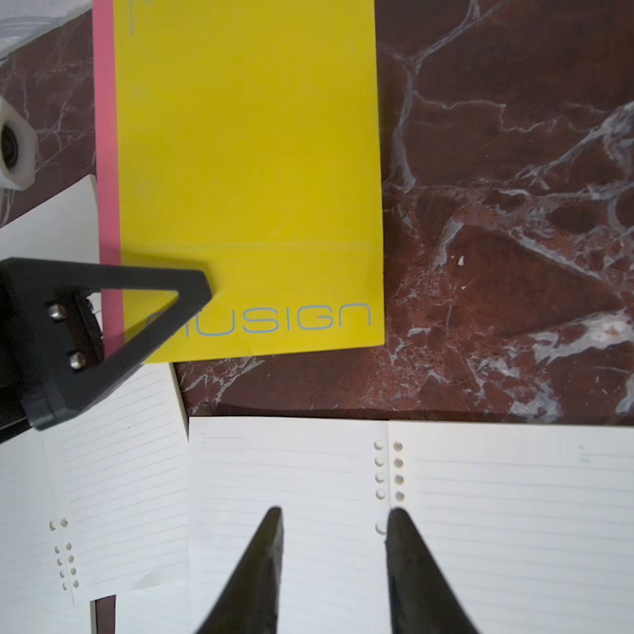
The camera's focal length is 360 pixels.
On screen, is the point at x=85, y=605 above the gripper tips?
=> no
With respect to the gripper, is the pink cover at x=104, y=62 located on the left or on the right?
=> left
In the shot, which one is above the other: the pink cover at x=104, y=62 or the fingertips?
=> the pink cover at x=104, y=62
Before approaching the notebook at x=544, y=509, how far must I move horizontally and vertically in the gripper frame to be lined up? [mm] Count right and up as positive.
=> 118, -93
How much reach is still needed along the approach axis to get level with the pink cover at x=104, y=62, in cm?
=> 14.6
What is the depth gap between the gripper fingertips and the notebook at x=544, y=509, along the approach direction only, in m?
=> 0.074
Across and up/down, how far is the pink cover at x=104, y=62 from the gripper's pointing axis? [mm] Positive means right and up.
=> -116, 115
